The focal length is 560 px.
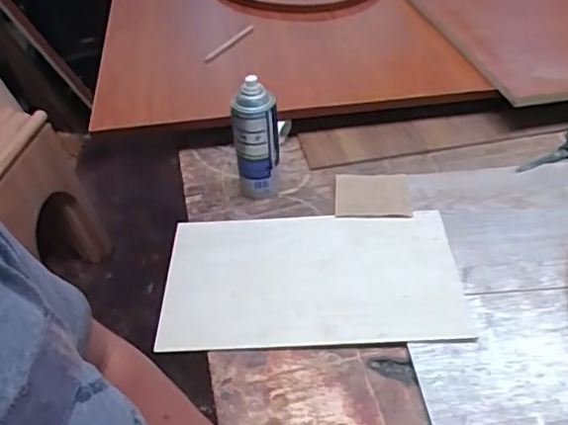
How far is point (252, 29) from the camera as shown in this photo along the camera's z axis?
3.718 ft

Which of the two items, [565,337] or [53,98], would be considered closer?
[565,337]

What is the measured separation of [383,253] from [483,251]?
0.437ft

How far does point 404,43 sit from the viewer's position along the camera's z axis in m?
1.045

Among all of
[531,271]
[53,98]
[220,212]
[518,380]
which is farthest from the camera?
[53,98]

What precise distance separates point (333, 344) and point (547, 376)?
0.236m

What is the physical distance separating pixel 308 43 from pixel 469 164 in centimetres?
41.2

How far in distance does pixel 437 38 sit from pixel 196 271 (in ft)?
2.155

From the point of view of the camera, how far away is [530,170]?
34.63 inches

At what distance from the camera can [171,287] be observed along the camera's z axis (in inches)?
29.31

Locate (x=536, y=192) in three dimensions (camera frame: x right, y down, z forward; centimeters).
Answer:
(37.7, -3.0, 83.8)

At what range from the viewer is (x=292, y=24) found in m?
1.131

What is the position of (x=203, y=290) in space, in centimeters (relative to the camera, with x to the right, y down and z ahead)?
(-10.5, 10.2, 73.6)

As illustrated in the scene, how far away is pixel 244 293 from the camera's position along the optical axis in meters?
0.724

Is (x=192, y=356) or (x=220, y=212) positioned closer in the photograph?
(x=192, y=356)

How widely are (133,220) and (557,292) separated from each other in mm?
1743

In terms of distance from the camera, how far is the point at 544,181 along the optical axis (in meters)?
0.860

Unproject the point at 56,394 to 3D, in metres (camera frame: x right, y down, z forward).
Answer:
(-0.097, 0.078, 0.241)

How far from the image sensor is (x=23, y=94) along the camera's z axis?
2.261 meters

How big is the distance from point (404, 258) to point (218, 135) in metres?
0.380

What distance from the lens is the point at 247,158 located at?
819 millimetres

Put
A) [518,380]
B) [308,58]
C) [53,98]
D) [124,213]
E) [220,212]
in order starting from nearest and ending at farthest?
[518,380], [220,212], [308,58], [124,213], [53,98]

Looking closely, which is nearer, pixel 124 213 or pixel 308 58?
pixel 308 58
